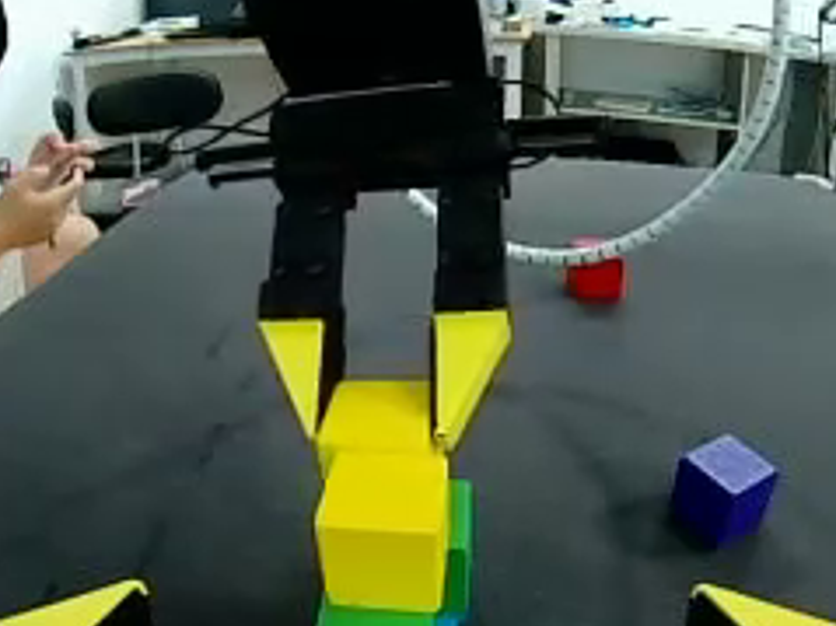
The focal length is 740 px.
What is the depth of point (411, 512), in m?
0.18
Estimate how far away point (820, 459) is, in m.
0.32
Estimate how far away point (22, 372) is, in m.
0.40
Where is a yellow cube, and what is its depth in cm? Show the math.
Pixel: (386, 505)
Opposite edges: (381, 452), (381, 606)
Apparent size = 606 - 452 = 154 px
Actual size ≈ 4.1 cm
Depth = focal length * actual size / apparent size = 740 * 4.1 / 154 = 19.7 cm
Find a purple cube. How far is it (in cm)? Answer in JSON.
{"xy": [718, 501], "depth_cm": 26.8}
